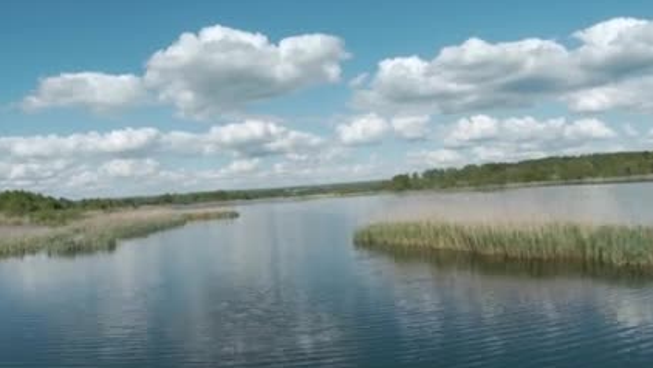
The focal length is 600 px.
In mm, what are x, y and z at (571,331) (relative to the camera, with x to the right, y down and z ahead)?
(4464, 2705, 11079)

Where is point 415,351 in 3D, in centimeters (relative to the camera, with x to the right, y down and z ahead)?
(152, 288, 1024)

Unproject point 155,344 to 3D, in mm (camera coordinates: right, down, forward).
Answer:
(-3384, 3170, 11574)

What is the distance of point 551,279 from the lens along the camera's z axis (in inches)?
671

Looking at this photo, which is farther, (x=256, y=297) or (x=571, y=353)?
(x=256, y=297)

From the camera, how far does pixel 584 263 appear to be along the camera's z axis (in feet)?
63.8

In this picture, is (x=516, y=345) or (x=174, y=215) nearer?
(x=516, y=345)

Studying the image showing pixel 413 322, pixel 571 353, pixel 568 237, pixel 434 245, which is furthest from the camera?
pixel 434 245

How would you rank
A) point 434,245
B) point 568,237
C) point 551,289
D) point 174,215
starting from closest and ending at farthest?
point 551,289, point 568,237, point 434,245, point 174,215

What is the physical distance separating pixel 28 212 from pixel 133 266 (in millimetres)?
56736

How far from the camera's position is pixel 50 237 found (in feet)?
126

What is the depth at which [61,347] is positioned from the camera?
11.8 metres

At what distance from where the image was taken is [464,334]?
1123 cm

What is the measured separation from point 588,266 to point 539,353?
10.1 m

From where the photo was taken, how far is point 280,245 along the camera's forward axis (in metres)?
30.6

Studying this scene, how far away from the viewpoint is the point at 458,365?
9.37m

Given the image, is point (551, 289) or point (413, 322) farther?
point (551, 289)

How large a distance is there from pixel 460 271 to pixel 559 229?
179 inches

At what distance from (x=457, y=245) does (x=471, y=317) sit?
12.7 m

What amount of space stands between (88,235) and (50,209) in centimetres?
4217

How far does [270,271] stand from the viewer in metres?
21.5

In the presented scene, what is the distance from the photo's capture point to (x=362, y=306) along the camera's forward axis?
47.3 feet

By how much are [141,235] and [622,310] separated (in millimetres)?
37430
